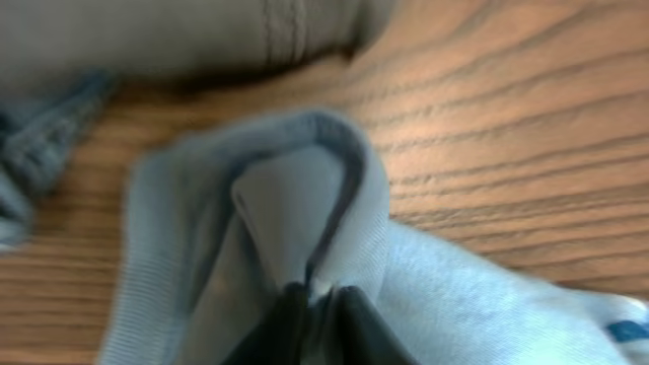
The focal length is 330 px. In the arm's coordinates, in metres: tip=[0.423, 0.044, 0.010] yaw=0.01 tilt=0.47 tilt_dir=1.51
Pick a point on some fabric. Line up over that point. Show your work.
Fabric: at (258, 208)
Where the gripper would land: (322, 293)
Gap right in the image ≈ -0.021 m
Gap up in the image ≈ 0.025 m
Image right, in the arm's axes = (cos(yaw), sin(yaw)) = (cos(0.01), sin(0.01)) = (1.000, 0.010)
Image up, in the arm's axes = (-sin(yaw), cos(yaw)) = (-0.010, 1.000)
Move = gap right × image right + gap up × image up = -0.021 × (1.000, 0.010) + 0.025 × (-0.010, 1.000) = (-0.021, 0.025) m
Target = tip + move = (0.423, 0.044) + (-0.021, 0.025) = (0.402, 0.069) m
Distance to move = √((-0.021)² + 0.025²) = 0.033 m
Already lined up (within 0.02 m)? 0.033 ≥ 0.02, so no
